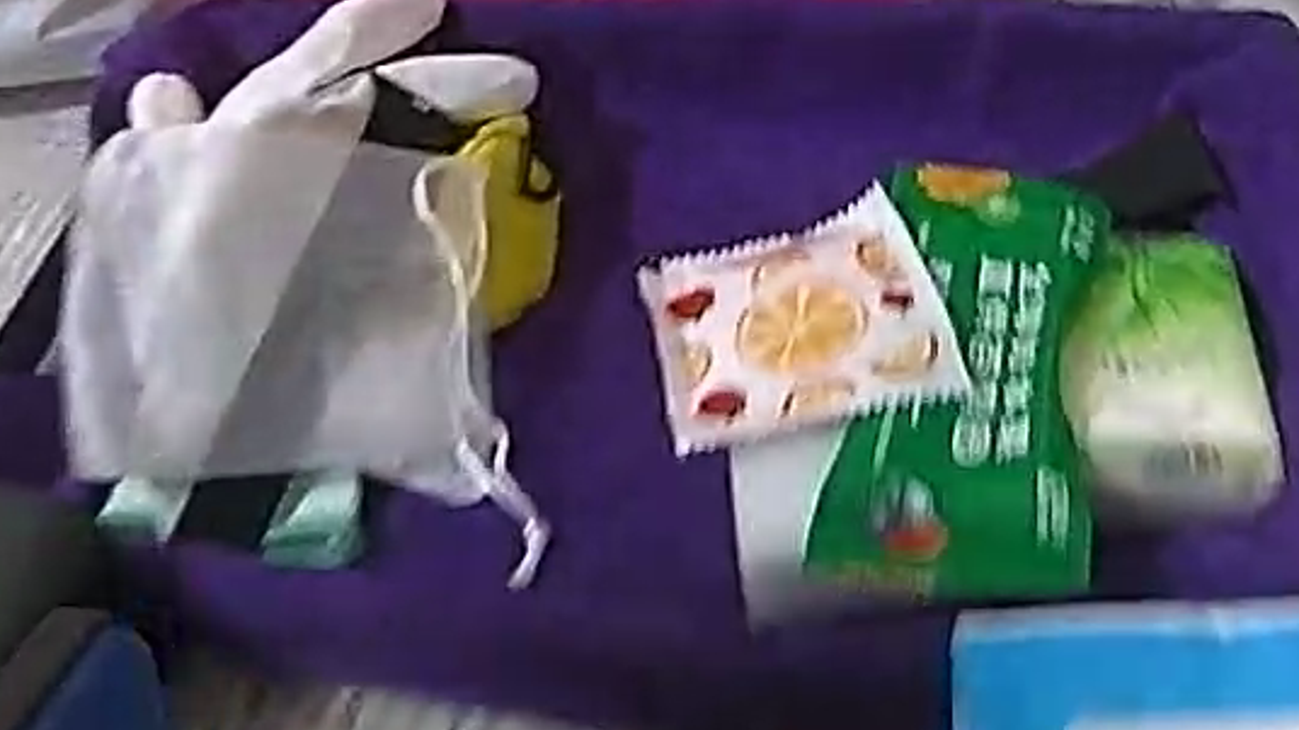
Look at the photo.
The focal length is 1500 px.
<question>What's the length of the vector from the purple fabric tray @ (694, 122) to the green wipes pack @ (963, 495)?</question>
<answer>Just about 17.4 cm.</answer>
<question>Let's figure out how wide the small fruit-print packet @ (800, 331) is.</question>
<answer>Close to 6.4 cm.</answer>
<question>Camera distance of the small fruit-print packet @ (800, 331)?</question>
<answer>About 33.1 cm.</answer>
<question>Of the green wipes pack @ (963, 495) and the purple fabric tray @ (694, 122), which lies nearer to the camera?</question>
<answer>The green wipes pack is in front.</answer>
